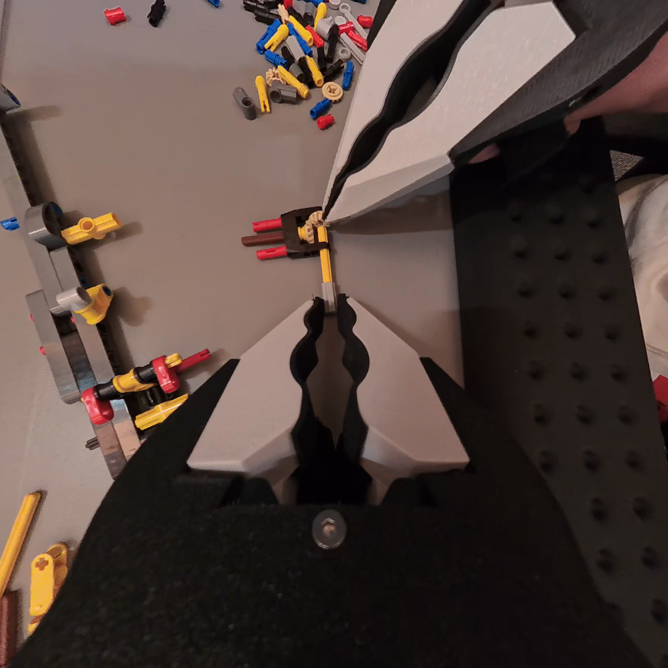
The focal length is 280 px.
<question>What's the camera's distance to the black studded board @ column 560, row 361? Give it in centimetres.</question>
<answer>14.3</answer>
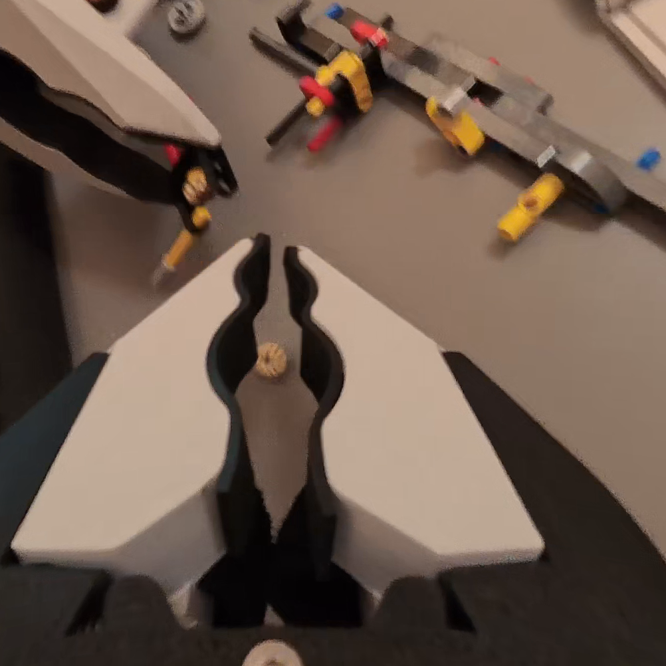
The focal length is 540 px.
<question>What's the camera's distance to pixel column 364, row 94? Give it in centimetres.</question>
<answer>20.1</answer>
